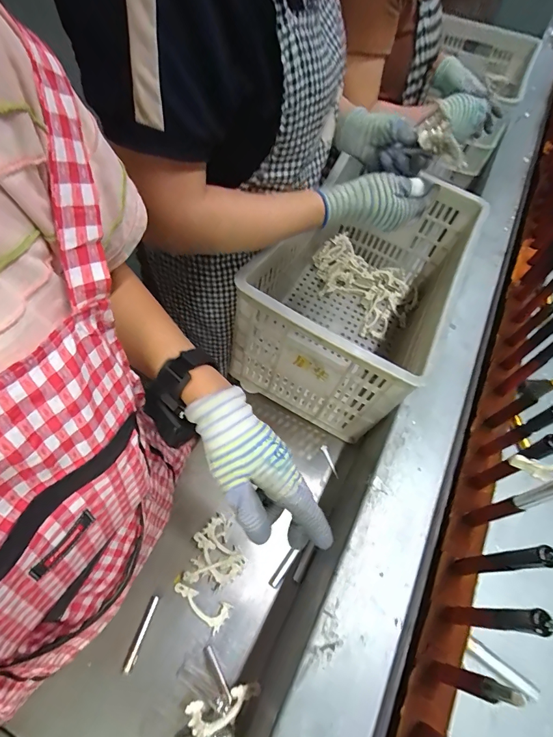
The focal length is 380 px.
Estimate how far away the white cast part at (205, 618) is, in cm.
55.8
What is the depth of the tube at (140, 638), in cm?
53.5
